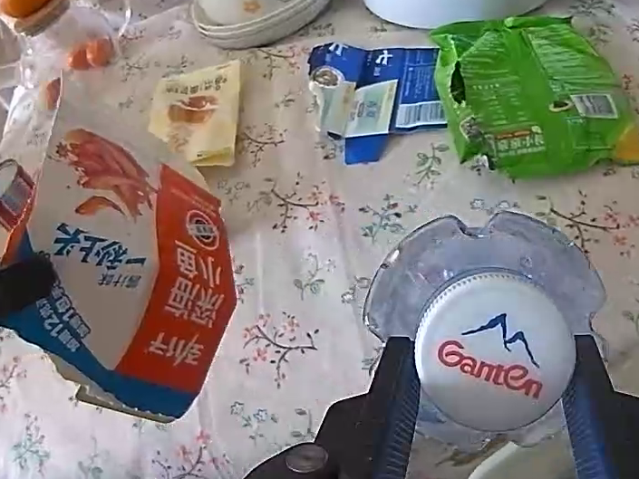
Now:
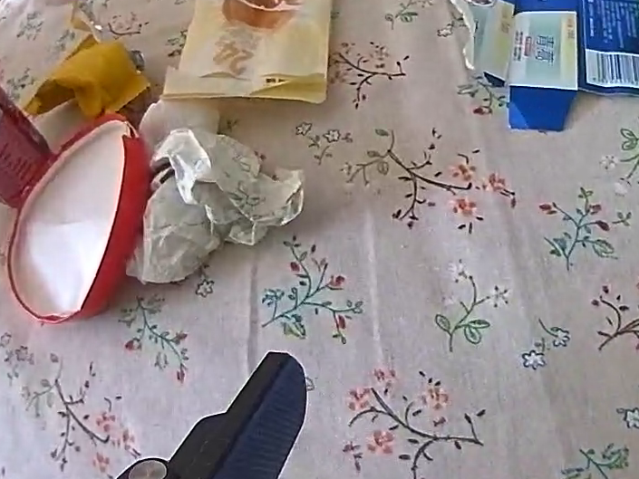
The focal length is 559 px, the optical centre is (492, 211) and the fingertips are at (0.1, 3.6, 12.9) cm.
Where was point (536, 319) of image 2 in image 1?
[351, 274]
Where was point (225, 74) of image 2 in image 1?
[171, 155]
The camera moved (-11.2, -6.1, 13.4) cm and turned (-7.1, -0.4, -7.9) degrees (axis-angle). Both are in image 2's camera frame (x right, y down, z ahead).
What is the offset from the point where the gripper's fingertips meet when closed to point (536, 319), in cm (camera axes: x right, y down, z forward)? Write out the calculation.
Match in image 1: (351, 274)
Lens distortion: small
With the camera's turn undone = (351, 274) rotated by (7.1, 0.4, 7.9) degrees = (353, 185)
Parallax in x = 353 - 536 = -183 px
Pixels from centre = 353 - 492 = -139 px
Depth = (focal length * move right - pixels from centre * move ahead) / parallax = (559 * (-11.2) - (-139) * 13.4) / (-183) = (-6260.8 - (-1862.6)) / (-183) = -4398.2 / (-183) = 24.0 cm
Right of the camera = (x - centre x) * depth / focal length = (536 - 492) * 24.0 / 559 = 1.9 cm
Down from the camera = (y - centre y) * depth / focal length = (319 - 211) * 24.0 / 559 = 4.6 cm
Offset = (right, down, depth) - fingertips = (1.9, 4.6, 24.0) - (0.1, 3.6, 12.9) = (1.8, 1.0, 11.1) cm
Between the fingers? no
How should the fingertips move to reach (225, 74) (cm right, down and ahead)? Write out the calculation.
Match in image 1: (171, 155)
Lens distortion: too large to triangulate
Depth ~ 27.7 cm
Right of the camera ~ -14.7 cm
Down from the camera ~ -7.6 cm
Offset = (right, down, depth) - fingertips = (-14.7, -7.6, 27.7) - (0.1, 3.6, 12.9) = (-14.8, -11.2, 14.8) cm
Between the fingers? no
